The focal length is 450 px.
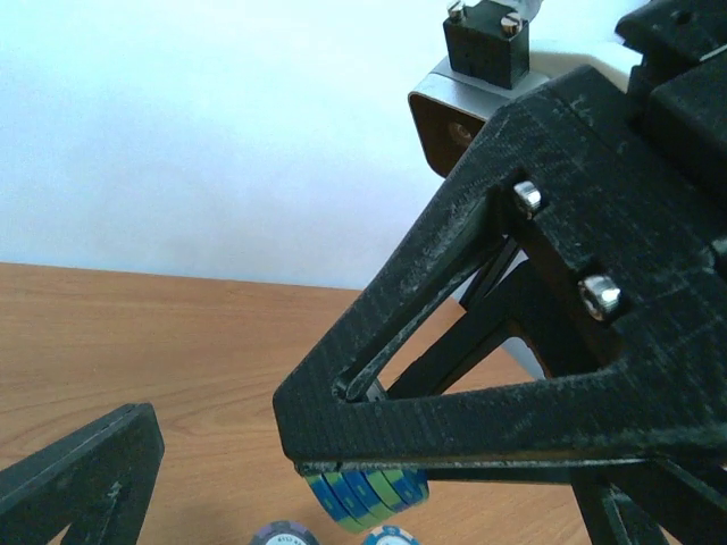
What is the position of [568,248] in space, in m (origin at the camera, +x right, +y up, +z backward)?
(0.032, 0.004, -0.068)

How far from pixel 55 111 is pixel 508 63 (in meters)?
0.361

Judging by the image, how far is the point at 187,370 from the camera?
0.372 m

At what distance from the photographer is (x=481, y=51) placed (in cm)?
12.6

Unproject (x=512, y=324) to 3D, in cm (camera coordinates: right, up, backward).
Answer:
(4.5, -1.4, -13.0)

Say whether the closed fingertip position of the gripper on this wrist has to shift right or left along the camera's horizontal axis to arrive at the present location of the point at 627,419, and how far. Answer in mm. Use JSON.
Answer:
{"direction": "right", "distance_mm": 34}

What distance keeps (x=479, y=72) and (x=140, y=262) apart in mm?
416

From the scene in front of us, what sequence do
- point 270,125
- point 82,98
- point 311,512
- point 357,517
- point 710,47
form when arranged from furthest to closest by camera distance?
point 270,125
point 82,98
point 311,512
point 357,517
point 710,47

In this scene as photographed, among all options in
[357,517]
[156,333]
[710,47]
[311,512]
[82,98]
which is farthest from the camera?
[156,333]

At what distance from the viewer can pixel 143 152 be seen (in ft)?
1.280

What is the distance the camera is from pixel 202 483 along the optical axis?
29.4 centimetres

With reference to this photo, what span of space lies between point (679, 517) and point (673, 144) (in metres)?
0.054

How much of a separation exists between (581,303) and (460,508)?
14.23 inches

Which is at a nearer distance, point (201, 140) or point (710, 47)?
point (710, 47)

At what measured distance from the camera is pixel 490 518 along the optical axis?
37.5 centimetres

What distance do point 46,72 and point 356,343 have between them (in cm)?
36.9

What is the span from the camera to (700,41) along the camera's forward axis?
6.6cm

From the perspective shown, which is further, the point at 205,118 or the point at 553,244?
the point at 205,118

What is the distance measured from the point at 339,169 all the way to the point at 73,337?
0.302 metres

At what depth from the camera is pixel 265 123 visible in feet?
1.395

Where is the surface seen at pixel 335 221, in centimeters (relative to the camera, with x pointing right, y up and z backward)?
(-2.9, 6.4, -54.0)

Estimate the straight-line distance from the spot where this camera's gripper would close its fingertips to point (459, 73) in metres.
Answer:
0.109

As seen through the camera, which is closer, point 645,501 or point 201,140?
point 645,501

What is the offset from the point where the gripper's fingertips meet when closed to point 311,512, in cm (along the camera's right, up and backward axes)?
(-3.4, -13.3, -21.5)

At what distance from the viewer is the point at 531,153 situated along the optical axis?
0.077 meters

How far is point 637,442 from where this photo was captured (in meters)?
0.056

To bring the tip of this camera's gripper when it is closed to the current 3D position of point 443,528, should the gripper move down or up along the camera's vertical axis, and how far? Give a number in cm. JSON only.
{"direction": "down", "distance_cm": 16.5}
